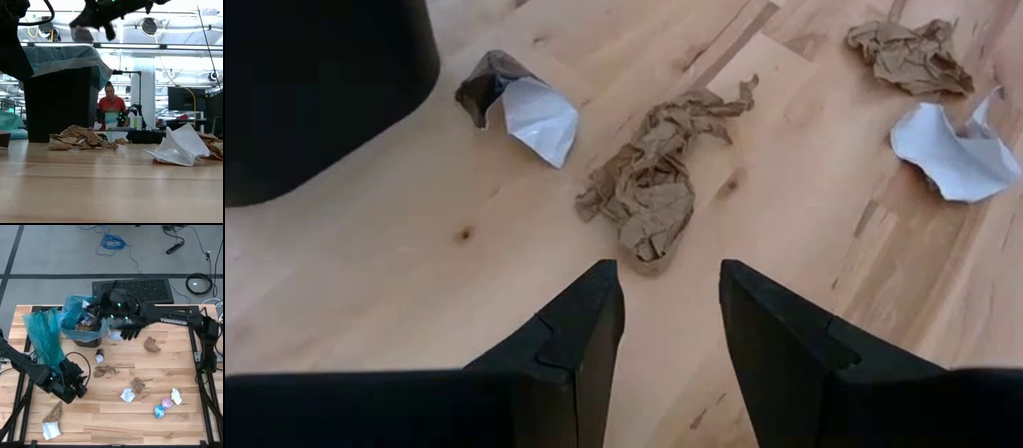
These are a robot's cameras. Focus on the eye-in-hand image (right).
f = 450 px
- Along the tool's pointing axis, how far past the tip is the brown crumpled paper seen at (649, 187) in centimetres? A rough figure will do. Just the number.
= 12
